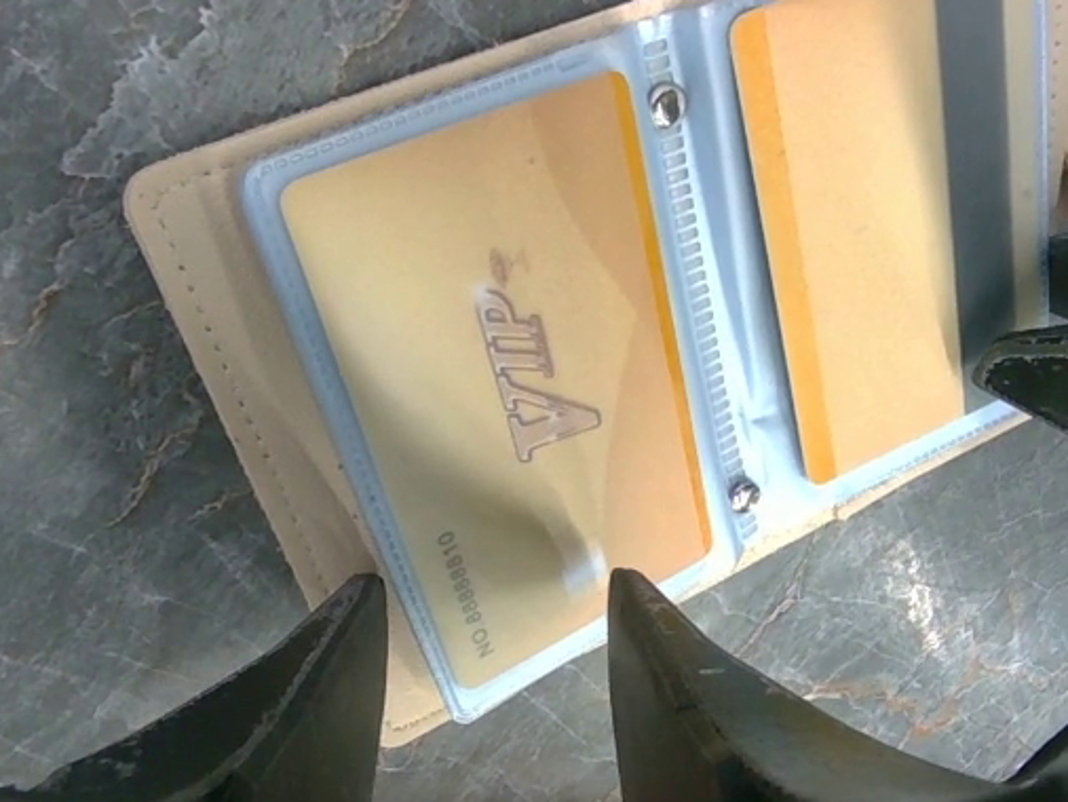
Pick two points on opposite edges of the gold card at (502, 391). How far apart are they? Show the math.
True span ≈ 5.2 cm
Opposite edges: (368, 439), (671, 332)
Apparent span = √((671 − 368)² + (439 − 332)²) = 321 px
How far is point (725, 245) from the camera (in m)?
0.148
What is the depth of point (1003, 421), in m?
0.188
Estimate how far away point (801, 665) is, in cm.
20.1
